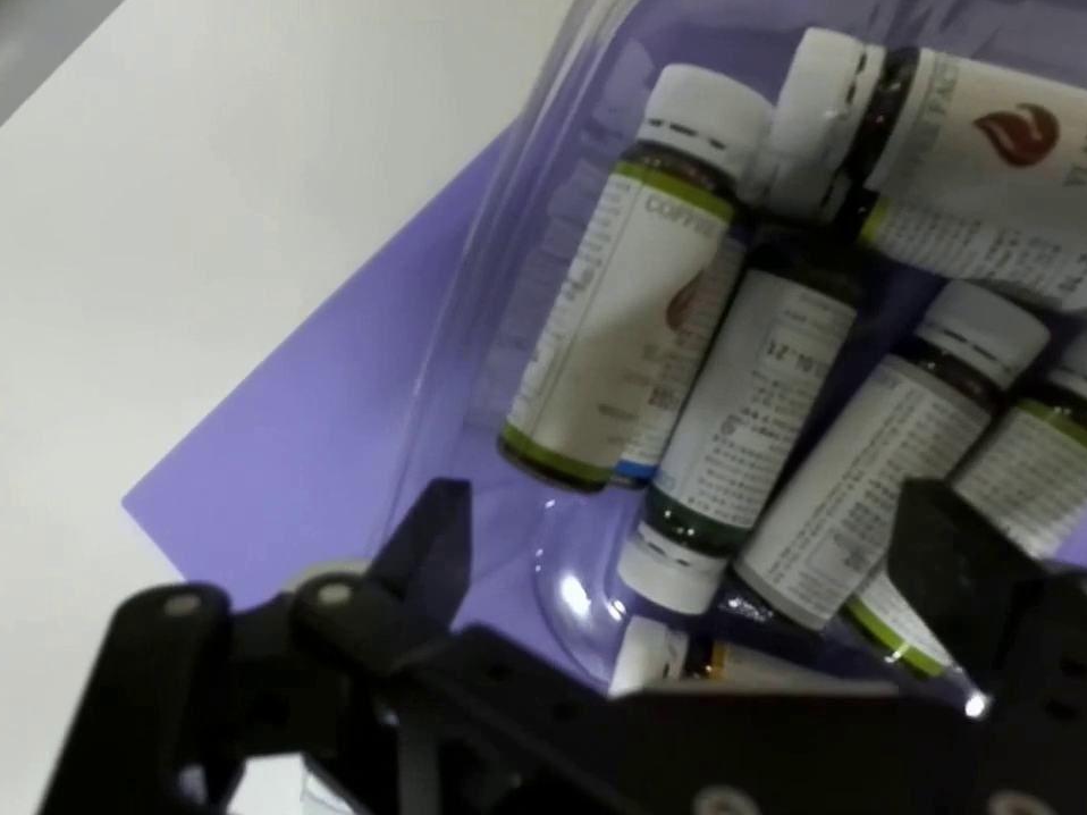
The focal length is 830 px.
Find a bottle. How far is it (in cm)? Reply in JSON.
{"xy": [660, 220], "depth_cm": 15.6}
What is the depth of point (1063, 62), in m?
0.18
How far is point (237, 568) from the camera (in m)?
0.22
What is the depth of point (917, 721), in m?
0.09
